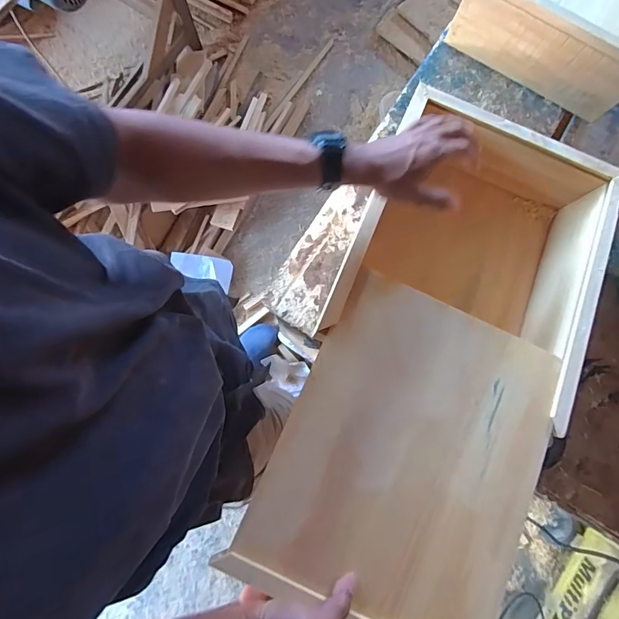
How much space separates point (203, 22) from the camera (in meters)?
1.513

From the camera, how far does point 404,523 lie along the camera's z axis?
18.62 inches

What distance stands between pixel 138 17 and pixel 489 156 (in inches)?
61.02

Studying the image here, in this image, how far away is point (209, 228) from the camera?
1.451 metres

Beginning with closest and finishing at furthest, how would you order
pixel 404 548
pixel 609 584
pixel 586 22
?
1. pixel 404 548
2. pixel 586 22
3. pixel 609 584

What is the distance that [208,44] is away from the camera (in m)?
1.518

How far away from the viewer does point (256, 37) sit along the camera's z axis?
4.977 ft

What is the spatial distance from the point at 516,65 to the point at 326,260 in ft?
1.560

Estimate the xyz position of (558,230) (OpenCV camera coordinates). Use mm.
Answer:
(390, -126, 620)

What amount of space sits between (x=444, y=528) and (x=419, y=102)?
1.663 feet

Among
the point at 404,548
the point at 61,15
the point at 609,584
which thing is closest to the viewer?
the point at 404,548

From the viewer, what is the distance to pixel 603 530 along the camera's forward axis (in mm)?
632

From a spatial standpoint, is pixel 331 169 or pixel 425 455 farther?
pixel 425 455

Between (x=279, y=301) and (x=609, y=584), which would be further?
(x=609, y=584)

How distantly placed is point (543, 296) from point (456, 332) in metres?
0.186

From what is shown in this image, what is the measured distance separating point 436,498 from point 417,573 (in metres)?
0.072

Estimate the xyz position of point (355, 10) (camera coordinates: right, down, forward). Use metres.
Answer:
(0.187, -1.215, 1.533)

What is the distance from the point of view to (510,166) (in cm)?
59.4

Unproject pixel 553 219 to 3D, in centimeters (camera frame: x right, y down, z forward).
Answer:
(39.6, -14.8, 64.0)

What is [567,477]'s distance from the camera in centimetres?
62.2

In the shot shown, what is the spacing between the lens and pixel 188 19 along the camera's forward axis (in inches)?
53.83

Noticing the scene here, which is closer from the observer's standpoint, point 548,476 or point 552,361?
point 552,361

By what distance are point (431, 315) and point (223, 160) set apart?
29.4cm
